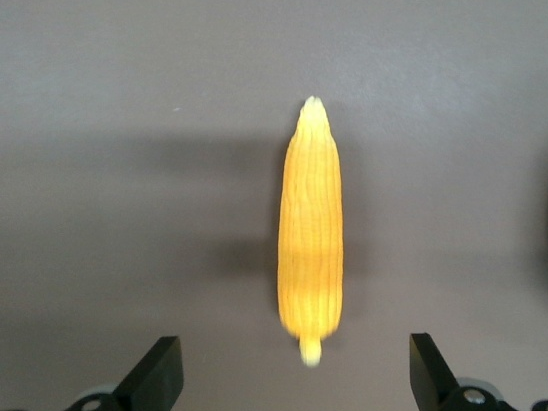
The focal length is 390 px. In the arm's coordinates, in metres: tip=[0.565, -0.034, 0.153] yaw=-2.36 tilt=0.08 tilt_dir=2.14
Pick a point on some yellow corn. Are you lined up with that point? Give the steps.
Yellow corn: at (310, 240)
Spot straight below the gripper: (308, 254)
Gap right in the image ≈ 0.002 m
Gap up in the image ≈ 0.011 m
Image right, in the arm's axes = (cos(yaw), sin(yaw)) = (cos(-2.36), sin(-2.36)) = (-0.710, -0.704)
Image up, in the arm's axes = (-sin(yaw), cos(yaw)) = (0.704, -0.710)
Move = gap right × image right + gap up × image up = 0.002 × (-0.710, -0.704) + 0.011 × (0.704, -0.710) = (0.006, -0.009) m
New position = tip + move = (0.565, -0.034) + (0.006, -0.009) = (0.571, -0.043) m
Length of the move = √(0.006² + (-0.009)²) = 0.011 m
Lined up (within 0.02 m)? 0.011 < 0.02, so yes
